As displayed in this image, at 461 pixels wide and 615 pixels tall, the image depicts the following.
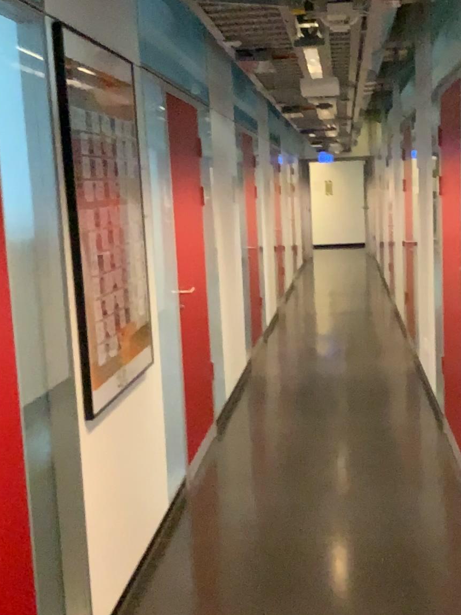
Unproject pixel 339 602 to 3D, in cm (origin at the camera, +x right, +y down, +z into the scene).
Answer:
(42, 113, 327)

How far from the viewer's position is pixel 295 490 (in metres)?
4.47

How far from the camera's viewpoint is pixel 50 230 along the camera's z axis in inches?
104

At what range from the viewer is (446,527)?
3.92 meters

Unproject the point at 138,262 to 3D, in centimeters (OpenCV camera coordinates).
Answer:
(-40, -19, 375)

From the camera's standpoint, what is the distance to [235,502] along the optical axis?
172 inches

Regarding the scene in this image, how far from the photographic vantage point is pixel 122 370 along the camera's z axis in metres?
3.40

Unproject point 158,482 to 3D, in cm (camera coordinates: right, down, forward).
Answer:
(-34, 84, 413)

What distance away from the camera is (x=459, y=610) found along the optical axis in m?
3.15

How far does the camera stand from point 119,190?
340 cm

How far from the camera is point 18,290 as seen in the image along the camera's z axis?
244cm

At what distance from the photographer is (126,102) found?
355 centimetres
